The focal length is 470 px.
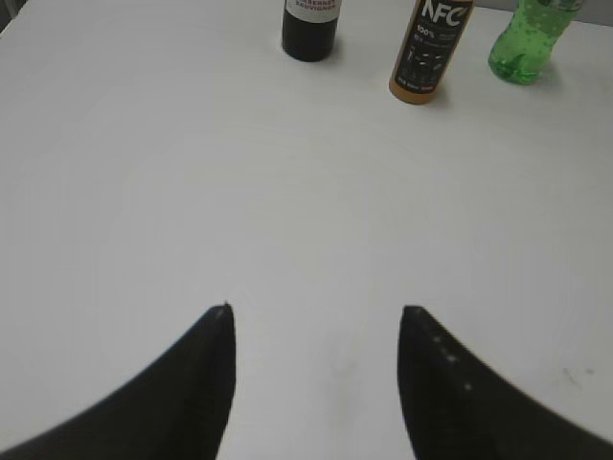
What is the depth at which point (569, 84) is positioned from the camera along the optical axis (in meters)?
0.558

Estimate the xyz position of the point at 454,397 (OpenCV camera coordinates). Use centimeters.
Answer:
(2.4, 3.0, 7.8)

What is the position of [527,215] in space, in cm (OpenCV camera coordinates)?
(19.9, -0.1, 43.3)

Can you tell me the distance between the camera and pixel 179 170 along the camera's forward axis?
1.419 ft

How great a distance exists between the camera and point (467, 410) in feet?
0.239

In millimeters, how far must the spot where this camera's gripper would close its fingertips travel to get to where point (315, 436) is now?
217

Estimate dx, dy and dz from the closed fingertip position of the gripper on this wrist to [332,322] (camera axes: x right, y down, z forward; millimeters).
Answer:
(15, 48, 234)

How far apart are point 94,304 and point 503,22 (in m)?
0.596

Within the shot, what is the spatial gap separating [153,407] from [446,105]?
0.500 m

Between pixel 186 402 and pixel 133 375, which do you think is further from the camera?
pixel 133 375

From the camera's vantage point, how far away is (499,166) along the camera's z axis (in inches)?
18.44

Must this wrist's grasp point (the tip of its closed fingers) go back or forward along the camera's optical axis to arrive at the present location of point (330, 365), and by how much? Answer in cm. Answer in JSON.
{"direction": "forward", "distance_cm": 21.5}

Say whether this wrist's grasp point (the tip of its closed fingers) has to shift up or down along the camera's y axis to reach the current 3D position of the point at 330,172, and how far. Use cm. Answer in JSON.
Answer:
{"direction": "up", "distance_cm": 7.3}

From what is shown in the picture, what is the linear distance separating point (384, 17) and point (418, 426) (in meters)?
0.599

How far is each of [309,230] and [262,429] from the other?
6.37 inches

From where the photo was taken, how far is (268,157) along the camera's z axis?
450mm

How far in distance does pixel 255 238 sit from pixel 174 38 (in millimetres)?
296

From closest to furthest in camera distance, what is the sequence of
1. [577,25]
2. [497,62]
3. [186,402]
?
1. [186,402]
2. [497,62]
3. [577,25]

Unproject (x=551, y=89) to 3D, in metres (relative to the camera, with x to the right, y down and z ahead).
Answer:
(0.280, -0.146, 0.549)

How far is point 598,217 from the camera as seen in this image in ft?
1.436

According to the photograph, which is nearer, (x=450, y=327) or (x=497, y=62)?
(x=450, y=327)

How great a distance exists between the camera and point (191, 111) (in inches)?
18.90

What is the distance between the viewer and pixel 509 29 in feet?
1.737

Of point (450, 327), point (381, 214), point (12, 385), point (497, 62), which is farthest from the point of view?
point (497, 62)

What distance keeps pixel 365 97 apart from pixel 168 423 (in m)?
0.479

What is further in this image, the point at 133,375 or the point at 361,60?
the point at 361,60

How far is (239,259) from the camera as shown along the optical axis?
381 mm
